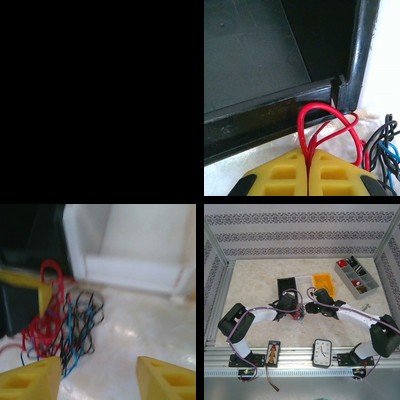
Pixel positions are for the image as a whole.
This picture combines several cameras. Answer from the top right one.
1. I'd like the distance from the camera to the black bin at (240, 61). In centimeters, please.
11.5
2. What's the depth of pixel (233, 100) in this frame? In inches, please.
4.3
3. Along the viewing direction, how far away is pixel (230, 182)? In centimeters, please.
10.1
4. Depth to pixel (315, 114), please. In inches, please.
3.4
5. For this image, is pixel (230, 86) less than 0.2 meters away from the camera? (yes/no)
yes
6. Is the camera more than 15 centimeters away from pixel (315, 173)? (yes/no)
no
